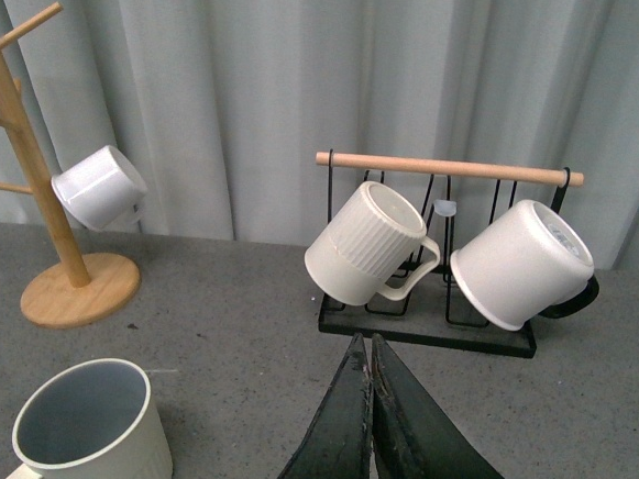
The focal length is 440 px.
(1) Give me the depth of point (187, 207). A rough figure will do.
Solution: 609 mm
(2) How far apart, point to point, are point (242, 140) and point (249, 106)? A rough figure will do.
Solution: 47 mm
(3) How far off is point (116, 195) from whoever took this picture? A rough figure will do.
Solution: 455 mm
